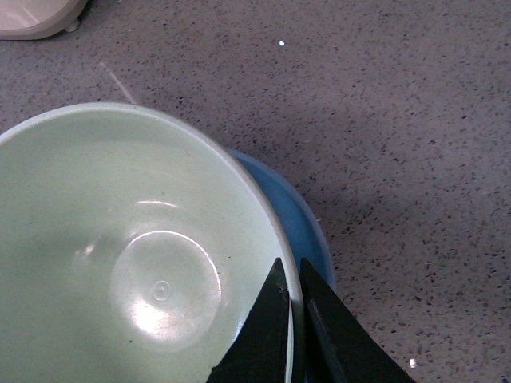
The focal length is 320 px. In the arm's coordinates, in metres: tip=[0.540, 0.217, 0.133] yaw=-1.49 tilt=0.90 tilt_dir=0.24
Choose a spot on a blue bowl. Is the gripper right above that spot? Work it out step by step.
Blue bowl: at (306, 237)
Where the gripper would land: (280, 266)
Offset right in the picture ≈ 0.007 m
Offset up in the picture ≈ 0.023 m
Picture right, in the arm's axes = (cos(yaw), sin(yaw)) = (cos(-1.49), sin(-1.49)) = (0.081, -0.997)
Picture up, in the arm's axes = (-sin(yaw), cos(yaw)) = (0.997, 0.081)
Move = offset right · picture right + offset up · picture up = 0.007 · (0.081, -0.997) + 0.023 · (0.997, 0.081) = (0.023, -0.005) m
Goal = tip + move = (0.540, 0.217) + (0.023, -0.005) = (0.563, 0.212) m
Length of the move = √(0.023² + (-0.005)²) = 0.024 m
Lined up (within 0.02 m)? 0.024 ≥ 0.02, so no
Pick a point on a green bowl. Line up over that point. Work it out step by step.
Green bowl: at (142, 241)
Where the gripper would land: (280, 266)
Offset right in the picture ≈ -0.064 m
Offset up in the picture ≈ 0.015 m
Picture right, in the arm's axes = (cos(yaw), sin(yaw)) = (cos(-1.49), sin(-1.49)) = (0.081, -0.997)
Picture up, in the arm's axes = (-sin(yaw), cos(yaw)) = (0.997, 0.081)
Move = offset right · picture right + offset up · picture up = -0.064 · (0.081, -0.997) + 0.015 · (0.997, 0.081) = (0.010, 0.065) m
Goal = tip + move = (0.540, 0.217) + (0.010, 0.065) = (0.550, 0.282) m
Length of the move = √(0.010² + 0.065²) = 0.066 m
Lined up already (within 0.02 m)? 0.066 ≥ 0.02, so no
